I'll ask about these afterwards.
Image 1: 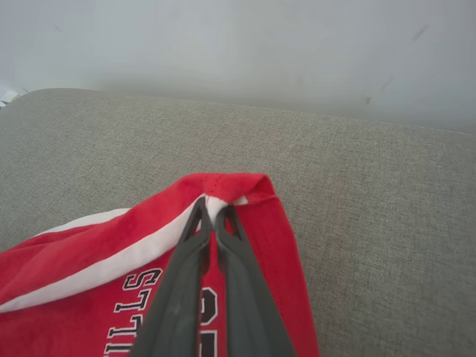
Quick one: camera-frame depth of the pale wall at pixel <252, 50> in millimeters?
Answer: 264 mm
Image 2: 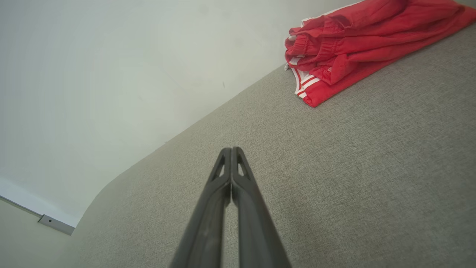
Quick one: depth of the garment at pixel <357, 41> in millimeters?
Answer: 198 mm
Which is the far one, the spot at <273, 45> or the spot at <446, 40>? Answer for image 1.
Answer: the spot at <273, 45>
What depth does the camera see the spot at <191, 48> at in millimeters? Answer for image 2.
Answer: 502 mm
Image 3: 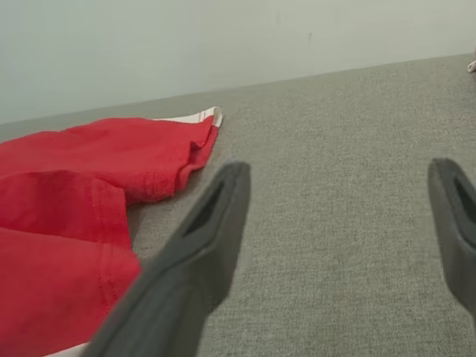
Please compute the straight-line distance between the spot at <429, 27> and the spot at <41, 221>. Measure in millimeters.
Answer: 447 mm
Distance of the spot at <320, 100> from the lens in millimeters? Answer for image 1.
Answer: 287 mm
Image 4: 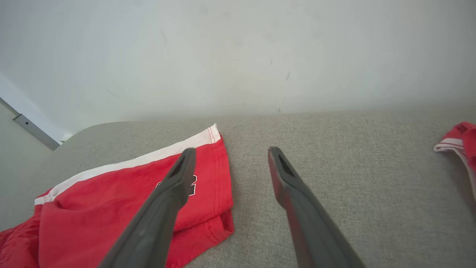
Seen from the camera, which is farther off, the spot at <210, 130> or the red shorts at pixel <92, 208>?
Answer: the spot at <210, 130>
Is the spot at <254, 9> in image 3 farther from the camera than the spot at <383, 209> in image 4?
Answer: yes
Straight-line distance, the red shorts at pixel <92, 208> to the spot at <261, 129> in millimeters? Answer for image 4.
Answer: 215 mm
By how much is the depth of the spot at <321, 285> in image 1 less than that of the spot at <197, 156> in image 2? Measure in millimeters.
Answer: 190 mm
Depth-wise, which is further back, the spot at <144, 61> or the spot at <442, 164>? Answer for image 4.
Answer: the spot at <144, 61>
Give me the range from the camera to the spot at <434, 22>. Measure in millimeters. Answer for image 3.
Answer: 495 mm
